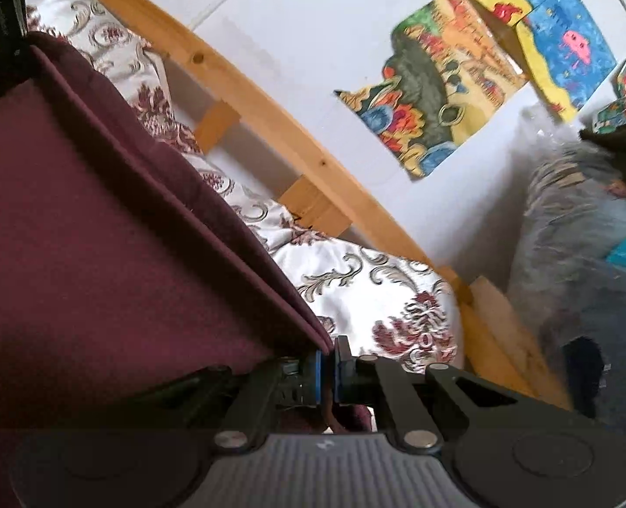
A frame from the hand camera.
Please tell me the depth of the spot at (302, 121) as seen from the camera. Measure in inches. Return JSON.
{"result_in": 21.8}

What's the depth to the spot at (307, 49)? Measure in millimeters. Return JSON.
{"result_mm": 509}

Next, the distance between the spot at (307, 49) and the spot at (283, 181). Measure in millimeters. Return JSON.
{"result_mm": 255}

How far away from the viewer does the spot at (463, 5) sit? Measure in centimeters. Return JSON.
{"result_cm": 46.2}

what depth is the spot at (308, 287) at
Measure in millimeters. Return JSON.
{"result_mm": 395}

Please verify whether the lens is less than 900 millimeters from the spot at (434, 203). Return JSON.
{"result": true}

